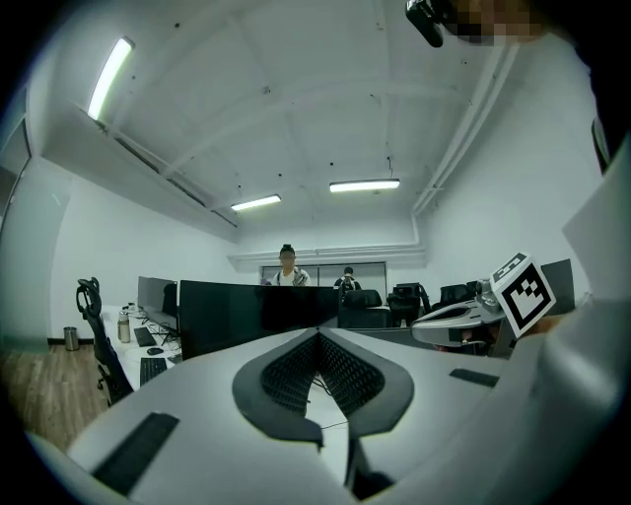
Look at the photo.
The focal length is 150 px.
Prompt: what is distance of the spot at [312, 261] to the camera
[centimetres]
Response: 361.4

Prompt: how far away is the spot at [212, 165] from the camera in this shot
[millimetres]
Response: 2399

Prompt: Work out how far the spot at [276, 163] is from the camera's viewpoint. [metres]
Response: 2.543

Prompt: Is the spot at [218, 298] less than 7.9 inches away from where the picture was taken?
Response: no

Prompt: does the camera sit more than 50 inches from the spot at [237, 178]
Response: yes

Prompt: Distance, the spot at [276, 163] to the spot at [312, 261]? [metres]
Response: 2.301

